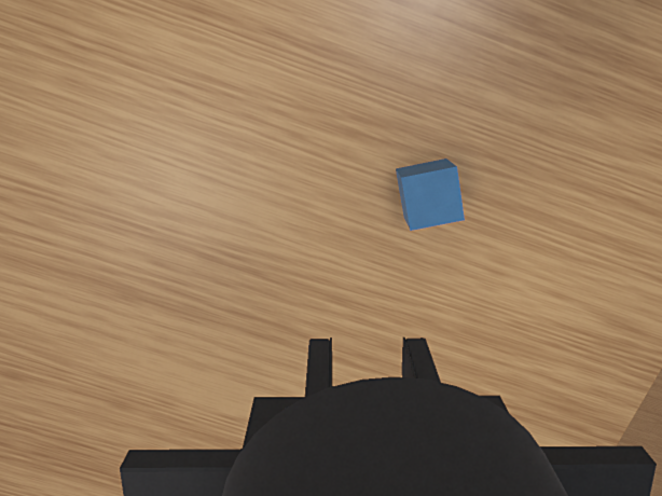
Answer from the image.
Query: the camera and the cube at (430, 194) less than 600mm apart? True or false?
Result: True
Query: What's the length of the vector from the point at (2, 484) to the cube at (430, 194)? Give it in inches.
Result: 20.5in
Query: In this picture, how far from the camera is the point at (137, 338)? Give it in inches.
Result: 20.5in
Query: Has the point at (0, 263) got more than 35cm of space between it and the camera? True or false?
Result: True
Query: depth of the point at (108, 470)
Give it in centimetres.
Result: 56.6cm
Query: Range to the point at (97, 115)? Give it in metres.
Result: 0.461m
